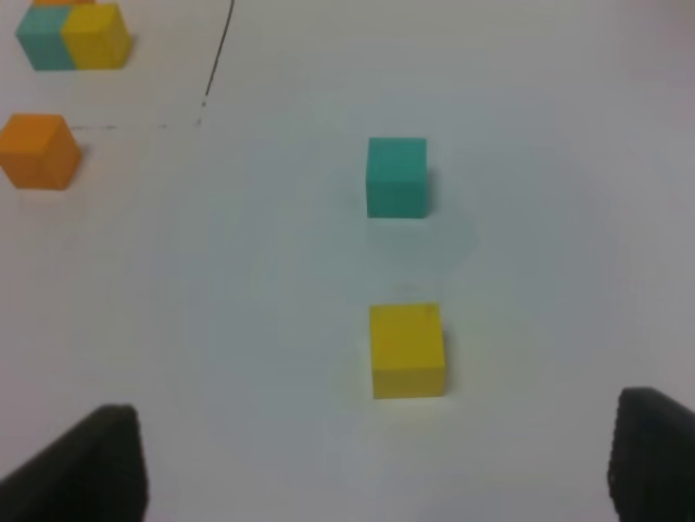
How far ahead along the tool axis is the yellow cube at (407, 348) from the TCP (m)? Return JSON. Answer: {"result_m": 0.212}
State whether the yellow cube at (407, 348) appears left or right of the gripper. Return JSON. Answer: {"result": "right"}
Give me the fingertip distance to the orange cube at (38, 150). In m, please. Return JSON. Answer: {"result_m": 0.415}
